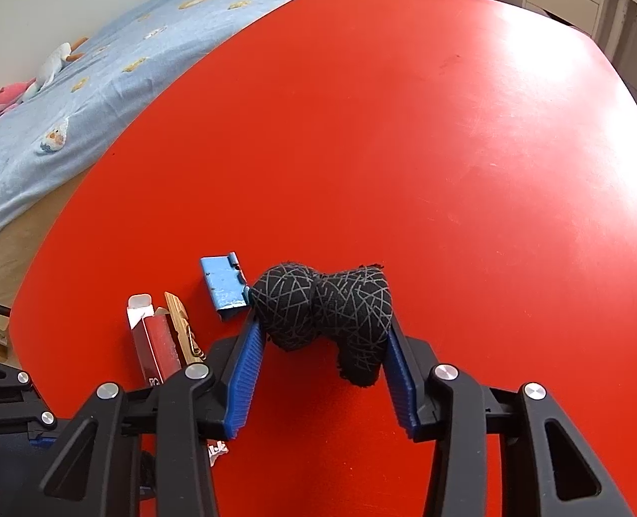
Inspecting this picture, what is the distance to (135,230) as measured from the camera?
7.29 inches

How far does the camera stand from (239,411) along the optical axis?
0.074 m

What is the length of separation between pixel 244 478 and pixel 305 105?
0.241 m

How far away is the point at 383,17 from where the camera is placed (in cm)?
28.9

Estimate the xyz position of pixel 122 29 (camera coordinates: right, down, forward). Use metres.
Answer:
(-0.837, -0.947, 0.831)

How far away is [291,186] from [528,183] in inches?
5.81

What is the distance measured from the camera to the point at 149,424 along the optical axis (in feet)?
0.212

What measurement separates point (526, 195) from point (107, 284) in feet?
0.881

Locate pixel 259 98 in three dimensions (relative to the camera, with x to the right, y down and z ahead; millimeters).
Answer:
(-50, -133, 231)

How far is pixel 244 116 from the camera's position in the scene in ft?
0.726

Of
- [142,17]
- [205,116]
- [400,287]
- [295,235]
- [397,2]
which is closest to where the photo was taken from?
[400,287]

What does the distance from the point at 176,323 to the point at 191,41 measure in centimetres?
56.4

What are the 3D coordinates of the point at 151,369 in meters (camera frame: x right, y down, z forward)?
(-0.079, 0.054, 0.125)

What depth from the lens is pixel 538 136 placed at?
170 mm

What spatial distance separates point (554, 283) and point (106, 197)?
0.316 m

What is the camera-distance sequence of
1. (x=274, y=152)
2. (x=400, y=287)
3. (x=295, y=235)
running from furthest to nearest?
(x=274, y=152) > (x=295, y=235) > (x=400, y=287)

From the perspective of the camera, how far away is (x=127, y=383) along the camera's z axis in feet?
0.449

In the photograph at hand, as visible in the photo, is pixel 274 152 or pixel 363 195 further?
pixel 274 152

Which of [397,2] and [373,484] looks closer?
[373,484]

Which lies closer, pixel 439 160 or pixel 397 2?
pixel 439 160

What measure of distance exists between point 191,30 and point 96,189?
59.5cm

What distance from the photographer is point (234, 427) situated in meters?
0.068

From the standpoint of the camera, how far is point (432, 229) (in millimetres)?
152
